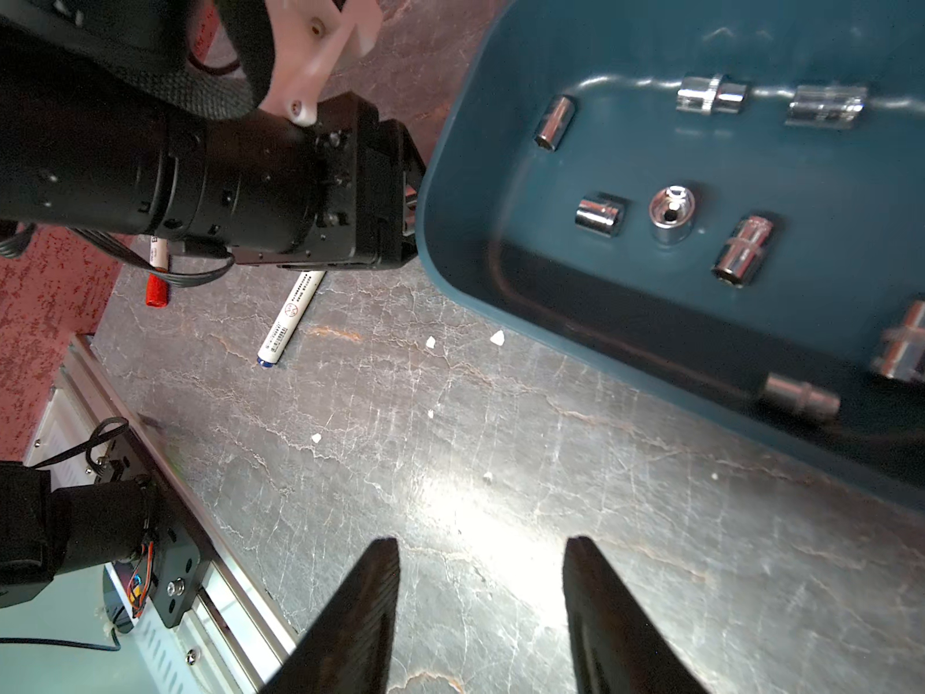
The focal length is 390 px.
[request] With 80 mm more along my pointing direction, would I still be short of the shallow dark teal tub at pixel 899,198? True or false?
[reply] True.
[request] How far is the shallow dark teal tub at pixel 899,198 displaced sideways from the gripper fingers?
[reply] Close to 177 mm to the right.
